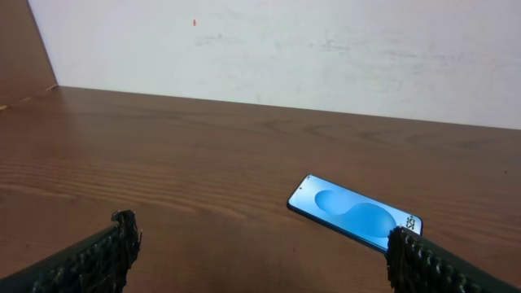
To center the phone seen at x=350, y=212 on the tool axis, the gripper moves 11 centimetres right and 15 centimetres down.
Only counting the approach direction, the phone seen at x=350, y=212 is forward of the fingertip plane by 19 centimetres.
